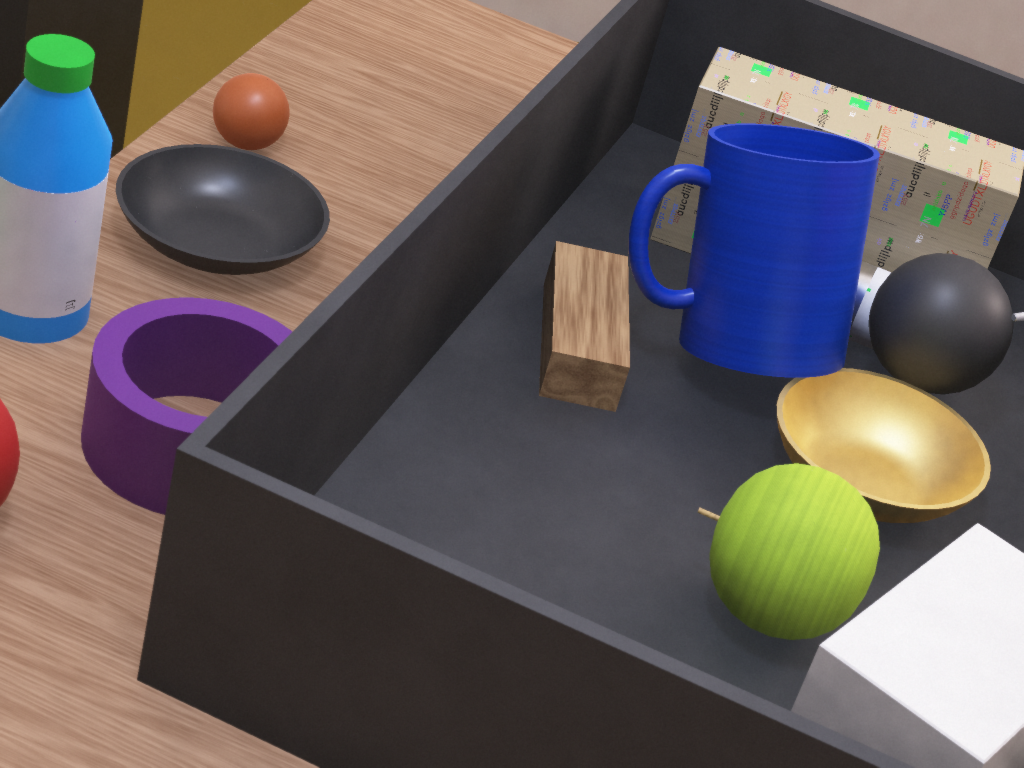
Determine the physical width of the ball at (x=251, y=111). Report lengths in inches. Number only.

1.6

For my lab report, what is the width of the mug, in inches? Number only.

4.6

